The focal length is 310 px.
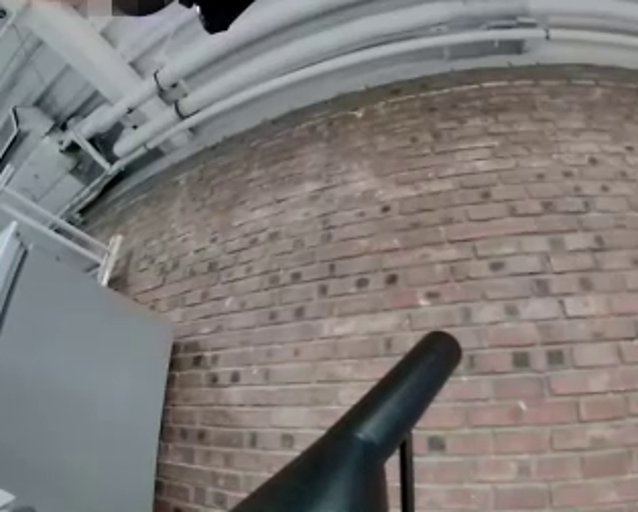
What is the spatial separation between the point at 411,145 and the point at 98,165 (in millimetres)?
1809

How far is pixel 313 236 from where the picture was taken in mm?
970

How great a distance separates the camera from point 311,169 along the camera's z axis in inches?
45.47

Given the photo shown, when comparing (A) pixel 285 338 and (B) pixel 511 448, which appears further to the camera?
(A) pixel 285 338

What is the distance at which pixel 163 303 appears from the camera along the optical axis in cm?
111.3

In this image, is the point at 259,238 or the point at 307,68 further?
the point at 307,68

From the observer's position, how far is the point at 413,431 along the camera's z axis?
1.849ft

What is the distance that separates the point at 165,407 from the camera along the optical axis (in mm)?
857

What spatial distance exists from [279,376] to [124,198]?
5.509 feet

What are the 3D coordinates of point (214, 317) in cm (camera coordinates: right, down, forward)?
(-34.0, 18.9, 96.1)

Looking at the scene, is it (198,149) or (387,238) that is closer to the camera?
(387,238)

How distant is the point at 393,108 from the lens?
120.1 cm

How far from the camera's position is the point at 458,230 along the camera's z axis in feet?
2.620

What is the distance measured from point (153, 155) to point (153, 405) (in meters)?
1.628

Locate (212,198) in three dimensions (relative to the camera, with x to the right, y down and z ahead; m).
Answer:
(-0.449, -0.258, 1.329)

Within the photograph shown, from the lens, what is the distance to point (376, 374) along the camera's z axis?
26.19 inches

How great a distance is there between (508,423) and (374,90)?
1.334 m
